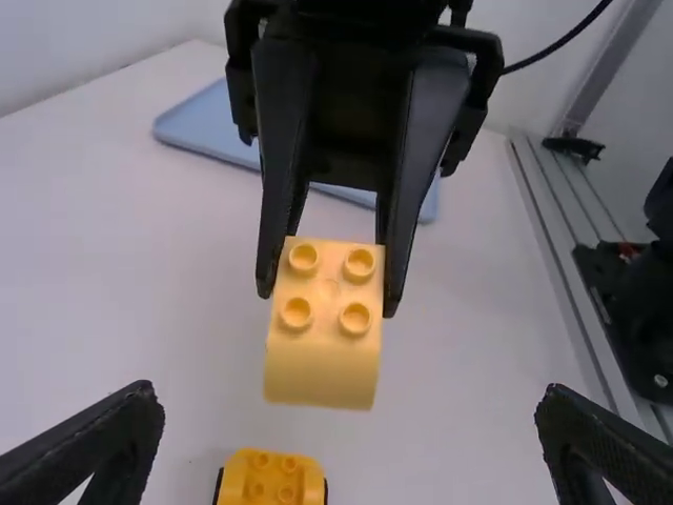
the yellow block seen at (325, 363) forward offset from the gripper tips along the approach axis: 0.7 in
